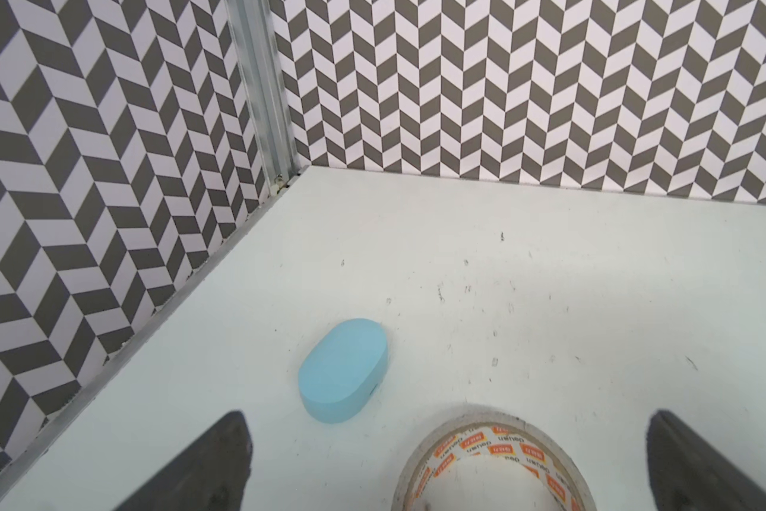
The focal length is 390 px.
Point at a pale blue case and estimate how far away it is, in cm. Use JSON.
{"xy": [344, 362], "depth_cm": 24.1}
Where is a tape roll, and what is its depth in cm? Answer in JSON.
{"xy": [499, 433], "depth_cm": 21.3}
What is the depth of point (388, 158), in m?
0.523
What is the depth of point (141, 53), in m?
0.320
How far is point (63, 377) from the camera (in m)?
0.287
